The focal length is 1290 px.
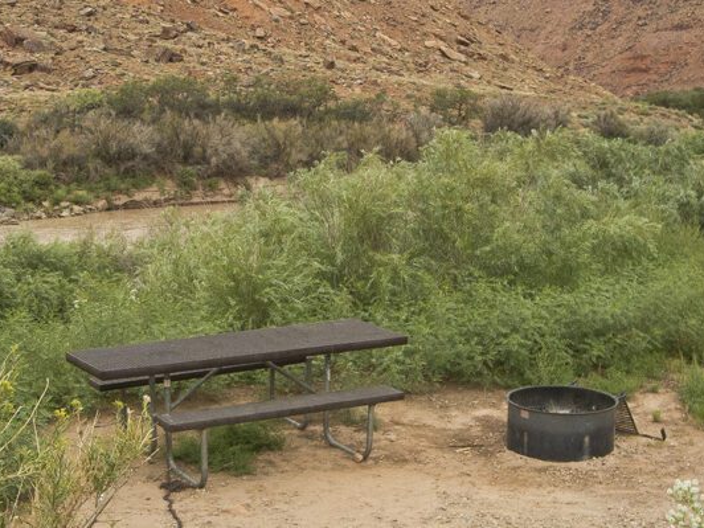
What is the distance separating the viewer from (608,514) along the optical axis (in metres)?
5.56

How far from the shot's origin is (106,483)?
397 cm

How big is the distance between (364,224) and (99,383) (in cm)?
321

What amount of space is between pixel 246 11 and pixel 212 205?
1877cm

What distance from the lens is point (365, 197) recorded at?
9.29 m

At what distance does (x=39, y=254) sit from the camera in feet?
36.4

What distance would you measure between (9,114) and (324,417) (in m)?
22.8

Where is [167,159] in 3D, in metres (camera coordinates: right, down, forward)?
(-3.51, -1.99, 24.30)

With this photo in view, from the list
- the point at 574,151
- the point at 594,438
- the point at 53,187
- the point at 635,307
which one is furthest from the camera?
the point at 53,187

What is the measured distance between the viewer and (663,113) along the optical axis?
140 ft

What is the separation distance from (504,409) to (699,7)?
209ft

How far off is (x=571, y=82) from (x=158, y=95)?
23077 millimetres

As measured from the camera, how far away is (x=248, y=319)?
815 cm

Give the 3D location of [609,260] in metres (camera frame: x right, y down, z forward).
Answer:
(1.96, -0.03, 9.98)

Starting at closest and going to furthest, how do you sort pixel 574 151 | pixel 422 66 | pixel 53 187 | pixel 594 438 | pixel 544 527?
pixel 544 527, pixel 594 438, pixel 574 151, pixel 53 187, pixel 422 66

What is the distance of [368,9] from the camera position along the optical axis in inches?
1775

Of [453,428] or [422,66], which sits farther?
[422,66]

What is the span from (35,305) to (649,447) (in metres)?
4.81

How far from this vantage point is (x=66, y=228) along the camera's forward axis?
20011 millimetres

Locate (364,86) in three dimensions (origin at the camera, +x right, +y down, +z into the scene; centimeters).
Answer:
(34, -487, 3541)

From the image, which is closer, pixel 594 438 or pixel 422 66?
pixel 594 438

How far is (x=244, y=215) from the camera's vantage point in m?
10.5

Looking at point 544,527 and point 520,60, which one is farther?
point 520,60
